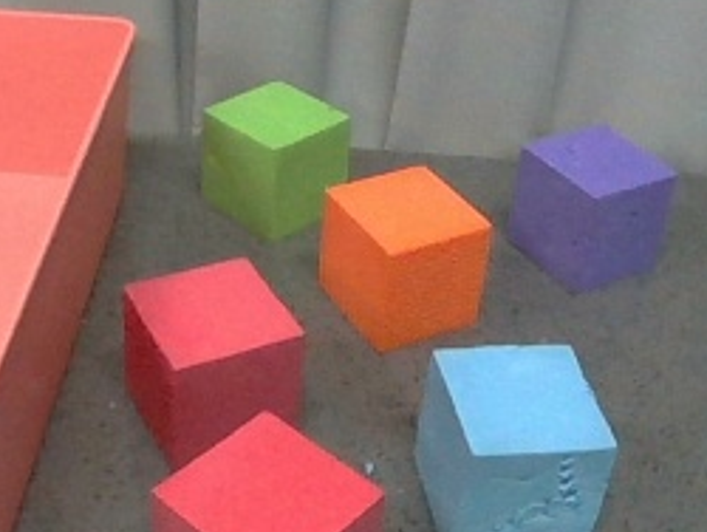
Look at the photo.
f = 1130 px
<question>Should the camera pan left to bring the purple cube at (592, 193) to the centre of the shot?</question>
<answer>no</answer>
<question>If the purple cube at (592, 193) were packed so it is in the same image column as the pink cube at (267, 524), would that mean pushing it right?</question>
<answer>no</answer>
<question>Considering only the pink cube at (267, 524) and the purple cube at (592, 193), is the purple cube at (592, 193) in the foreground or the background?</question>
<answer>the background</answer>
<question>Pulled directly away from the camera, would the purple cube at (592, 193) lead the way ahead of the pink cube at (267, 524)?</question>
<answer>yes</answer>
